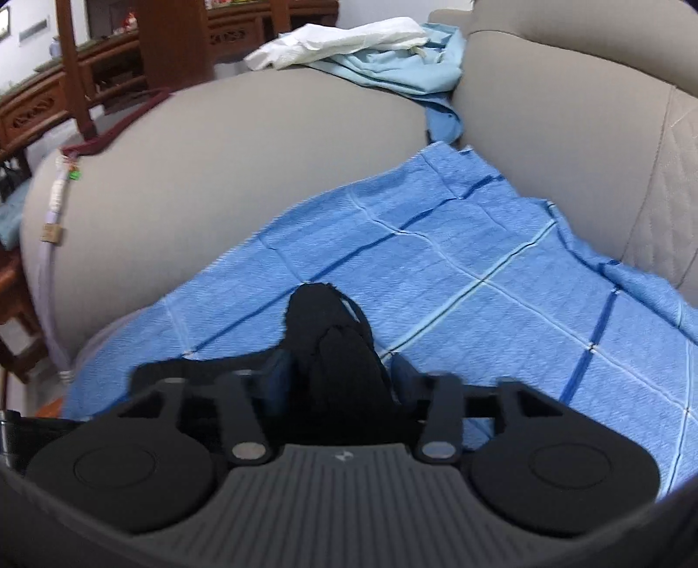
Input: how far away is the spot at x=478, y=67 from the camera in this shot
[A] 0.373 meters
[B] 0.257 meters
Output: A
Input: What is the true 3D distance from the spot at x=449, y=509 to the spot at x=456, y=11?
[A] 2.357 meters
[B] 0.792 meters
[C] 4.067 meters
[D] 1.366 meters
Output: B
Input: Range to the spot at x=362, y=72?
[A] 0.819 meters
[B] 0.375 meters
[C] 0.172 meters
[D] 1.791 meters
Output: B
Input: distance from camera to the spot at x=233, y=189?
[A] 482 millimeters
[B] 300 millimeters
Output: B
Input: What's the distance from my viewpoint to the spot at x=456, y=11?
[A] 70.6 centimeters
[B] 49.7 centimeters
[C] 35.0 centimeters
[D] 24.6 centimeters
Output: B
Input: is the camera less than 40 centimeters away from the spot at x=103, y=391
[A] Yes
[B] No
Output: A
